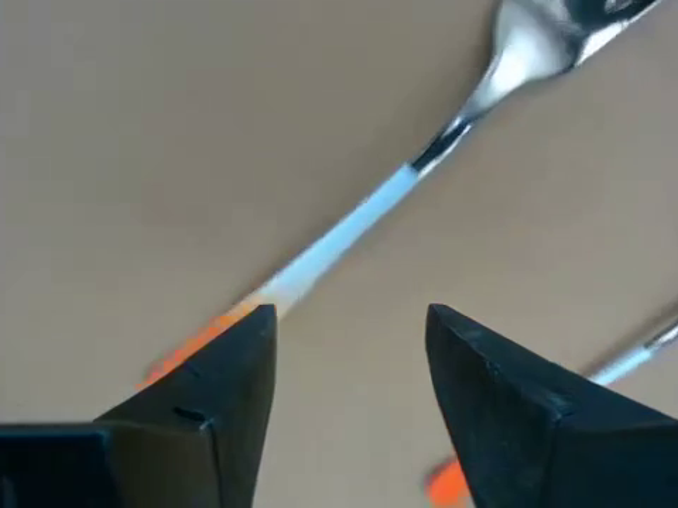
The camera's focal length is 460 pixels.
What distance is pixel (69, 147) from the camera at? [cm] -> 11 centimetres
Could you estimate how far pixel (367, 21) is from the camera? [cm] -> 10 centimetres
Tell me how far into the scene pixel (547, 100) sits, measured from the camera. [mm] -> 108 millimetres
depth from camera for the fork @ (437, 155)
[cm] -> 11 centimetres
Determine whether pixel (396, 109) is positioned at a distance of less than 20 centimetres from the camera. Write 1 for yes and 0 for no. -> 1
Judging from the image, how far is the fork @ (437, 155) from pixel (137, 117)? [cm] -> 7 centimetres
